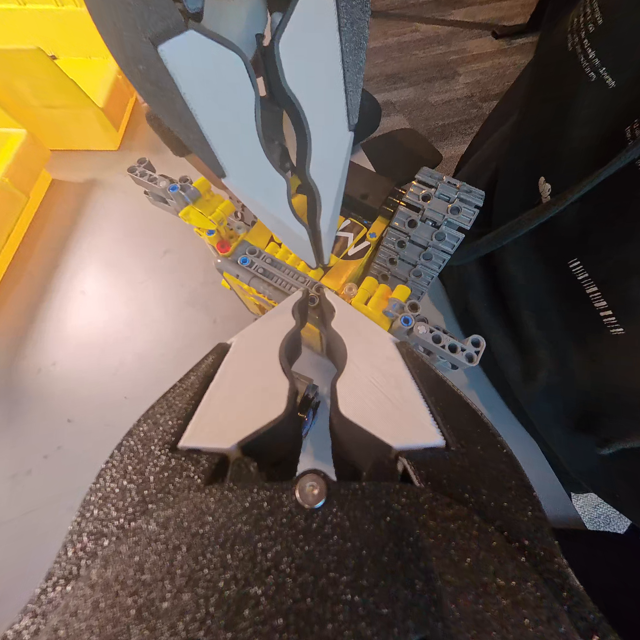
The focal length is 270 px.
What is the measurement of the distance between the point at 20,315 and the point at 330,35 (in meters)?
0.330

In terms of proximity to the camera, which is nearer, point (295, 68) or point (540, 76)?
point (295, 68)

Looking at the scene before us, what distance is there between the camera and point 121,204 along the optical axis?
297 mm

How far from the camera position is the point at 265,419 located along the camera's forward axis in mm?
69

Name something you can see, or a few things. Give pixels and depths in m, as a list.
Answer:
- pale grey table (103,311): 0.250 m
- perforated grey beam (446,343): 0.126 m
- brick-built vehicle model (349,277): 0.158 m
- grey link track (429,228): 0.148 m
- long grey ribbed bar (276,273): 0.157 m

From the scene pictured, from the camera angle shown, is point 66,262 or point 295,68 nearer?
point 295,68

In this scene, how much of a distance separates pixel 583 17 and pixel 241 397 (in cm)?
25.1

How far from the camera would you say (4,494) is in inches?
7.69

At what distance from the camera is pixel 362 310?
0.451ft

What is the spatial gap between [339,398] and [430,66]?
228.3cm

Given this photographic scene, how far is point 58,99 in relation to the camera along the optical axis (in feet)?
0.873

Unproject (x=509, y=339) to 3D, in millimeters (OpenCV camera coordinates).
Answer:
(142, 15, 201)

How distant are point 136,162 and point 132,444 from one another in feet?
0.566

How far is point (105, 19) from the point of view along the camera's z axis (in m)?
0.079

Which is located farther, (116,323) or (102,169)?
(102,169)

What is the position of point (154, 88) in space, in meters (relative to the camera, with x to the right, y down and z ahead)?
(-0.055, -0.077, 0.090)

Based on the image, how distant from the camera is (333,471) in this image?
206mm

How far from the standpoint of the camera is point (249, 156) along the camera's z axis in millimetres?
109
